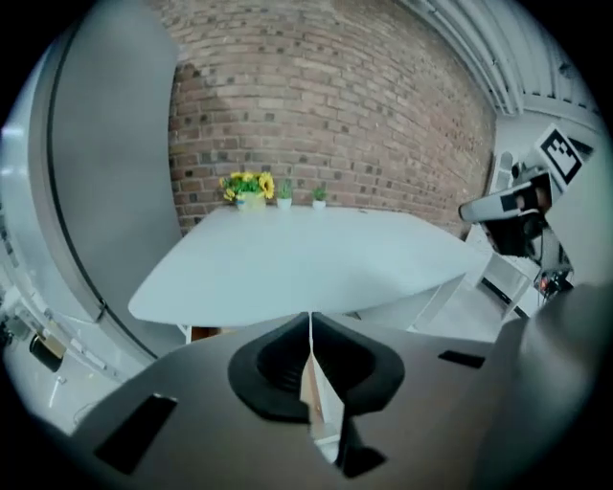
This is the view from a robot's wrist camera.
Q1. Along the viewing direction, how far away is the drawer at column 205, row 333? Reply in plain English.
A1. The drawer at column 205, row 333 sits 307 millimetres from the camera.

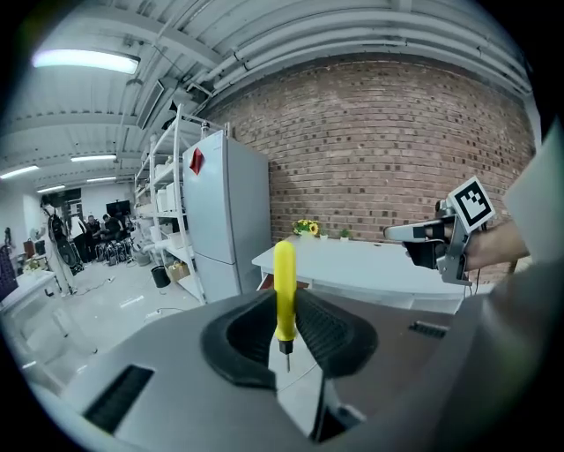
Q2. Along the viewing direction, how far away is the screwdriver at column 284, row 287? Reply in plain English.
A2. The screwdriver at column 284, row 287 sits 100 millimetres from the camera.

